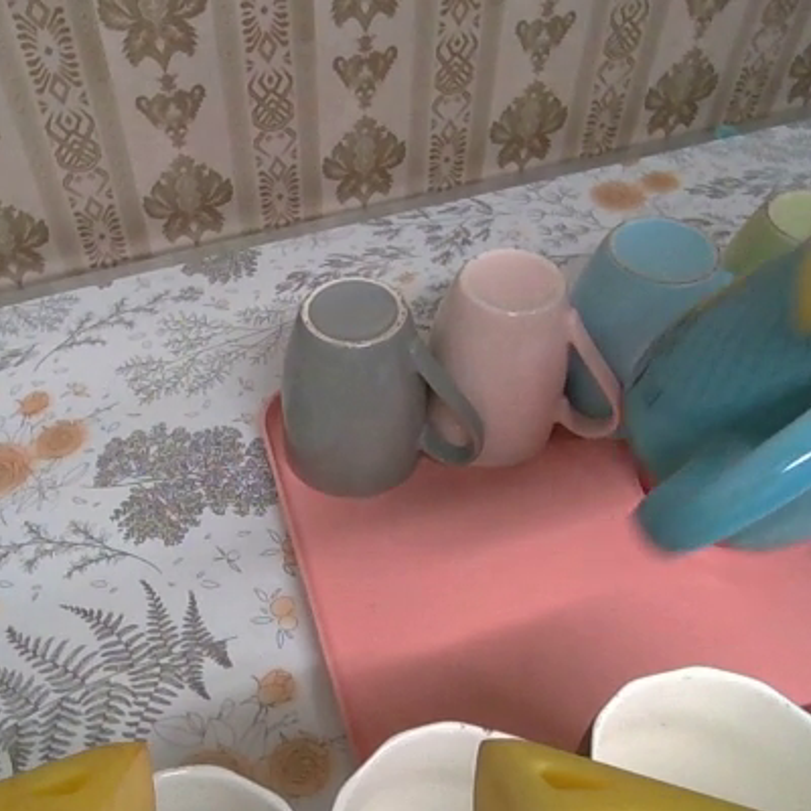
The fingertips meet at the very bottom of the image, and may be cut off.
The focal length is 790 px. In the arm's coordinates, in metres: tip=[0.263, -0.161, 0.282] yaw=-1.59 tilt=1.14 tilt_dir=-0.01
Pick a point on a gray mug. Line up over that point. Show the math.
Gray mug: pixel (353, 388)
Going straight down, the gripper lands: below the image
Offset right in the image ≈ 0.018 m
Offset up in the image ≈ 0.249 m
Image right, in the arm's axes = (cos(yaw), sin(yaw)) = (cos(-1.59), sin(-1.59)) = (-0.019, -1.000)
Image up, in the arm's axes = (-sin(yaw), cos(yaw)) = (1.000, -0.019)
Move = offset right × image right + offset up × image up = 0.018 × (-0.019, -1.000) + 0.249 × (1.000, -0.019) = (0.249, -0.023) m
Target = tip + move = (0.263, -0.161) + (0.249, -0.023) = (0.512, -0.184) m
Length of the move = √(0.249² + (-0.023)²) = 0.250 m
Lined up already (within 0.02 m)? 0.250 ≥ 0.02, so no
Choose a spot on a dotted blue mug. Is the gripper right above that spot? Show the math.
Dotted blue mug: pixel (779, 396)
Going straight down, the gripper lands: below the image
Offset right in the image ≈ 0.115 m
Offset up in the image ≈ 0.106 m
Image right, in the arm's axes = (cos(yaw), sin(yaw)) = (cos(-1.59), sin(-1.59)) = (-0.019, -1.000)
Image up, in the arm's axes = (-sin(yaw), cos(yaw)) = (1.000, -0.019)
Move = offset right × image right + offset up × image up = 0.115 × (-0.019, -1.000) + 0.106 × (1.000, -0.019) = (0.104, -0.117) m
Target = tip + move = (0.263, -0.161) + (0.104, -0.117) = (0.367, -0.278) m
Length of the move = √(0.104² + (-0.117)²) = 0.157 m
Lined up (within 0.02 m)? 0.157 ≥ 0.02, so no
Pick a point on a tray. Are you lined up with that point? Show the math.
Tray: pixel (515, 611)
Going straight down, the gripper lands: below the image
Offset right in the image ≈ 0.097 m
Offset up in the image ≈ 0.171 m
Image right, in the arm's axes = (cos(yaw), sin(yaw)) = (cos(-1.59), sin(-1.59)) = (-0.019, -1.000)
Image up, in the arm's axes = (-sin(yaw), cos(yaw)) = (1.000, -0.019)
Move = offset right × image right + offset up × image up = 0.097 × (-0.019, -1.000) + 0.171 × (1.000, -0.019) = (0.169, -0.100) m
Target = tip + move = (0.263, -0.161) + (0.169, -0.100) = (0.432, -0.261) m
Length of the move = √(0.169² + (-0.100)²) = 0.196 m
Lined up (within 0.02 m)? 0.196 ≥ 0.02, so no
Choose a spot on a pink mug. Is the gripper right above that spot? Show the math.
Pink mug: pixel (515, 355)
Going straight down, the gripper lands: below the image
Offset right in the image ≈ 0.101 m
Offset up in the image ≈ 0.268 m
Image right, in the arm's axes = (cos(yaw), sin(yaw)) = (cos(-1.59), sin(-1.59)) = (-0.019, -1.000)
Image up, in the arm's axes = (-sin(yaw), cos(yaw)) = (1.000, -0.019)
Move = offset right × image right + offset up × image up = 0.101 × (-0.019, -1.000) + 0.268 × (1.000, -0.019) = (0.266, -0.106) m
Target = tip + move = (0.263, -0.161) + (0.266, -0.106) = (0.529, -0.267) m
Length of the move = √(0.266² + (-0.106)²) = 0.286 m
Lined up (within 0.02 m)? 0.286 ≥ 0.02, so no
